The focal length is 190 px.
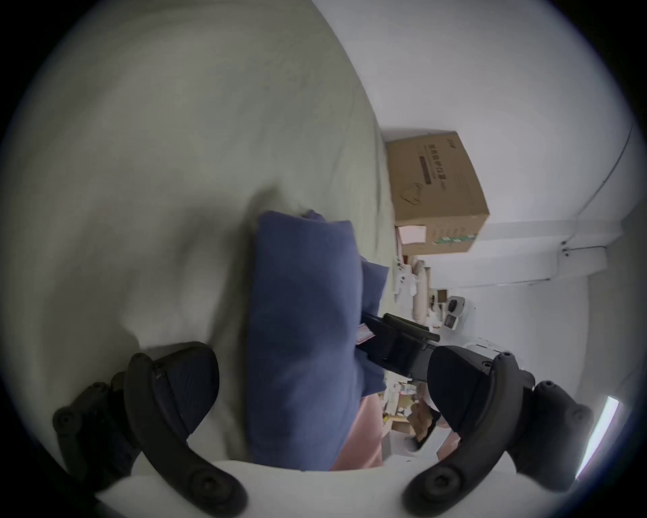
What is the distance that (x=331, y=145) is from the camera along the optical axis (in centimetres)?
21.3

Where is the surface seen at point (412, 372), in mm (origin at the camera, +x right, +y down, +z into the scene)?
(80, 102, 142)

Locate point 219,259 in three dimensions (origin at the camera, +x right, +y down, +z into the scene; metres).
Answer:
(-0.048, 0.000, 0.081)

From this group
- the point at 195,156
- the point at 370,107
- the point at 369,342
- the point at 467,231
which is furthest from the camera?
the point at 467,231

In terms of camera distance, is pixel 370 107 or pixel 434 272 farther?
pixel 434 272

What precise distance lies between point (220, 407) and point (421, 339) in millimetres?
165

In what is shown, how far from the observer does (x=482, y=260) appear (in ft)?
7.20

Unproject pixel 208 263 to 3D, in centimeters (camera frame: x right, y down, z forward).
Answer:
(-5.1, 0.2, 7.5)

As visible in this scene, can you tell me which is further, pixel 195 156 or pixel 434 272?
pixel 434 272

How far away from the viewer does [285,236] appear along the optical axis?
9.0cm

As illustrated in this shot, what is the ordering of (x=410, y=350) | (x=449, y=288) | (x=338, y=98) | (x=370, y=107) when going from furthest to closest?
(x=449, y=288) > (x=370, y=107) > (x=338, y=98) > (x=410, y=350)

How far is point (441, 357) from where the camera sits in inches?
2.86

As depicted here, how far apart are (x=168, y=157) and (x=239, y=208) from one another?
0.05 meters

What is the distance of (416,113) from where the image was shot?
31.09 inches

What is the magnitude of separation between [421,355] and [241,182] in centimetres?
19.1

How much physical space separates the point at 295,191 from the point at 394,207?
2.839 ft

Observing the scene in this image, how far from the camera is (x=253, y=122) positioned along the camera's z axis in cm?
9.9

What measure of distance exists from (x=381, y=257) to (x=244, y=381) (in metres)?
0.41

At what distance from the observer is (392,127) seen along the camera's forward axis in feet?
3.05

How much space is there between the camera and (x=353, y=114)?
13.82 inches

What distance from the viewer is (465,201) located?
731 millimetres

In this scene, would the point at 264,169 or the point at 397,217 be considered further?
the point at 397,217

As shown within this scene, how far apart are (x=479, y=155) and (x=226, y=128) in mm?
1589
